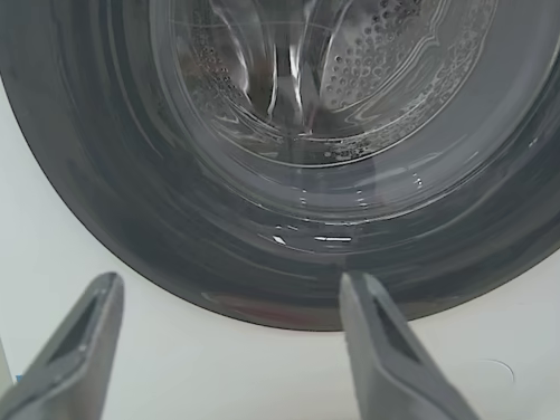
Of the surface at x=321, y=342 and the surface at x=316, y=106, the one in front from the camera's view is the surface at x=316, y=106.
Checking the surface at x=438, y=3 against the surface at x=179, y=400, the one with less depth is the surface at x=438, y=3.
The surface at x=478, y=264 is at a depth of 47 centimeters.
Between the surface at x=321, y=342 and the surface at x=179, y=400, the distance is 17 centimeters.
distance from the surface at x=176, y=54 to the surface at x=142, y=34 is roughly 3 centimeters
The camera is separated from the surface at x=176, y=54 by 41 centimeters.
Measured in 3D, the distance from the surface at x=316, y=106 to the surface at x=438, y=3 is 12 centimeters.
